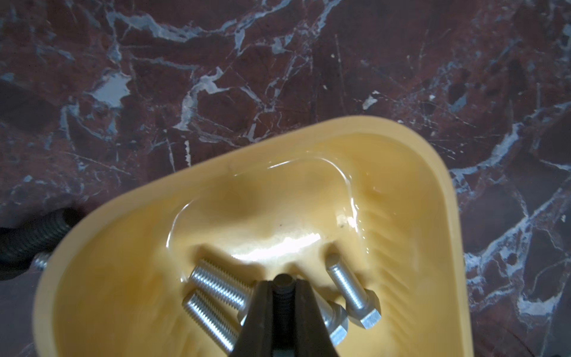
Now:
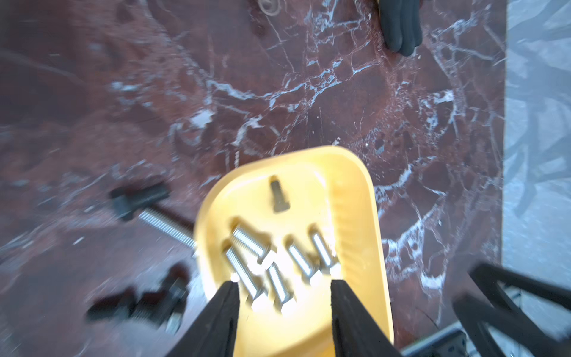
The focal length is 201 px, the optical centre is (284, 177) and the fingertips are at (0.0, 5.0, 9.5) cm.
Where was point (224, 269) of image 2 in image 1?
[184, 328]
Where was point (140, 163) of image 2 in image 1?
[26, 180]
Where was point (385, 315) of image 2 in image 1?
out of view
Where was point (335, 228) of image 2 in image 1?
[370, 248]
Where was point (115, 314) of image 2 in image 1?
out of view
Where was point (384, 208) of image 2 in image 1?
[461, 206]
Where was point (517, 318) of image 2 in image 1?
out of view
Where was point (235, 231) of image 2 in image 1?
[194, 272]
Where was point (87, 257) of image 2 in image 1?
out of view
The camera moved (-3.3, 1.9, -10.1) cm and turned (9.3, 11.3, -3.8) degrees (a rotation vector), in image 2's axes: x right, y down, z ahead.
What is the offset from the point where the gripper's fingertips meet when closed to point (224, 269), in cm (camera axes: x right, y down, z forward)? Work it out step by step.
Same point in image 1: (184, 328)
Lens distortion: small
Corrected for the turn = (184, 328) rotated by (-9.3, -11.3, 3.8) degrees = (89, 406)
Shift in y = 406 - 269 = 137 px
Pixels from centre = 406 - 177 = 229 px
Depth = (focal length · move down - pixels from centre · move ahead) / shift = (201 · 1.9 - 229 · (-10.1)) / 137 = (381.9 - (-2312.9)) / 137 = 2694.8 / 137 = 19.7 cm
Right of the camera ≈ -5.9 cm
Down from the camera ≈ 8.4 cm
From the fingertips = (right, down, depth) - fingertips = (-5.9, 8.4, 19.7) - (0.0, 5.0, 9.5) = (-5.9, 3.4, 10.2) cm
Would closing now pinch that exact spot? no
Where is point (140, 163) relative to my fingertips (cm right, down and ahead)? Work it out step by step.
Same point in image 1: (26, 180)
Lens distortion: small
Corrected for the turn = (26, 180) rotated by (-9.3, -11.3, 3.8) degrees = (-122, 195)
Shift in x = -122 - 140 = -262 px
Pixels from centre = -122 - 284 = -406 px
Depth = (focal length · move right - pixels from centre · move ahead) / shift = (201 · (-3.3) - (-406) · (-10.1)) / (-262) = (-663.3 - 4100.6) / (-262) = -4763.9 / (-262) = 18.2 cm
Right of the camera = (x - centre x) · depth / focal length = (140 - 284) · 18.2 / 201 = -13.0 cm
Down from the camera = (y - centre y) · depth / focal length = (163 - 177) · 18.2 / 201 = -1.3 cm
From the fingertips = (right, down, depth) - fingertips = (-13.0, -1.3, 18.2) - (0.0, 5.0, 9.5) = (-13.0, -6.3, 8.7) cm
Would closing now pinch that exact spot? no
